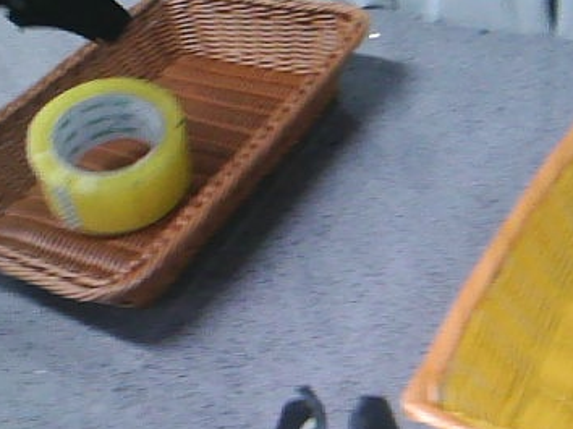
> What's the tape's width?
about 111 mm
